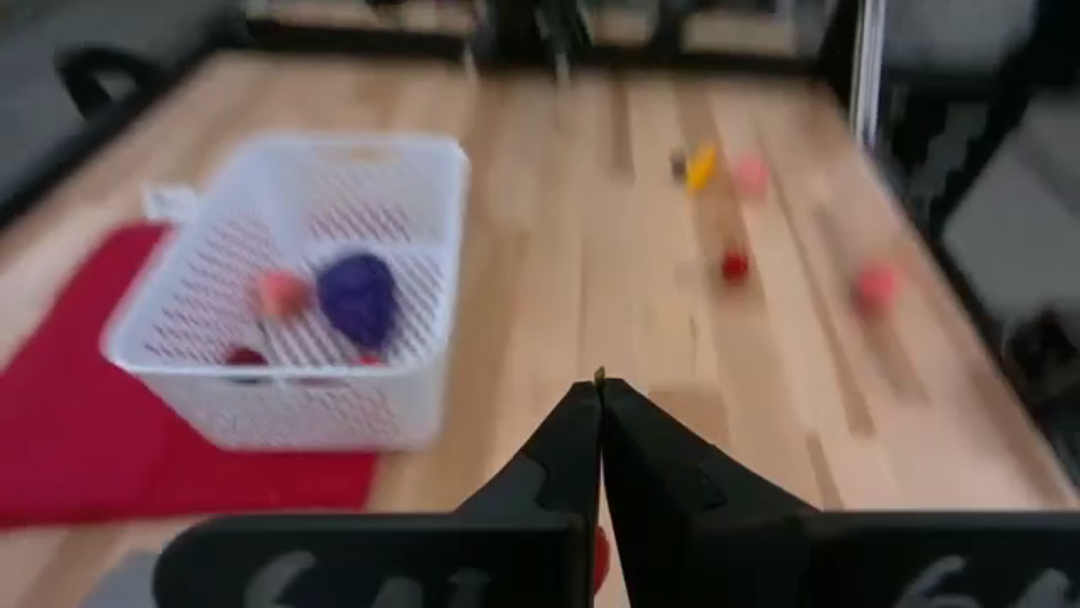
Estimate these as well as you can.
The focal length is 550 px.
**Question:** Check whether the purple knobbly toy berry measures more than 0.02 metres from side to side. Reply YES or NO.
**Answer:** YES

